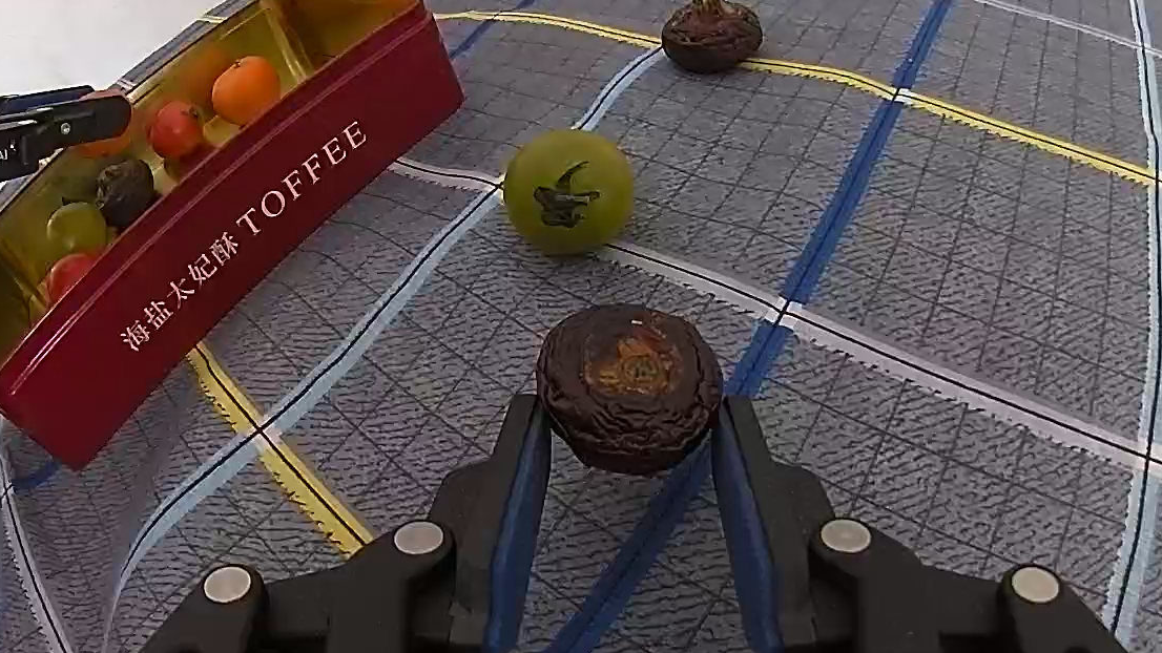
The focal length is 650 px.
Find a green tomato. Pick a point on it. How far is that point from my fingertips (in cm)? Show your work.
Where the fingertips would meet: at (634, 430), depth ≈ 12.9 cm
Green tomato: at (567, 190), depth ≈ 17.4 cm
Ahead = object depth - fingertip depth = 17.4 - 12.9 = 4.5 cm
Right of the fingertips ≈ -1.8 cm
Down from the fingertips ≈ -5.3 cm
Distance = √(ahead² + right² + down²) = √(4.5² + (-1.8)² + (-5.3)²) = 7.2 cm
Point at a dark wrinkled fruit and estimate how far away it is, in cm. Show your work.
Pixel: (630, 386)
Edge pixels: (536, 378), (719, 401)
Apparent span = √((719 - 536)² + (401 - 378)²) = 184 px
Physical span ≈ 3.4 cm
Depth = focal length × physical span / apparent span = 650 × 3.4 / 184 = 12.0 cm
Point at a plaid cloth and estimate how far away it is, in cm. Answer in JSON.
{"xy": [1000, 273], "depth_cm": 15.9}
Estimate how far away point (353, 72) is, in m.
0.221
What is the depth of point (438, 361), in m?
0.172
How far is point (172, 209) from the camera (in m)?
0.177
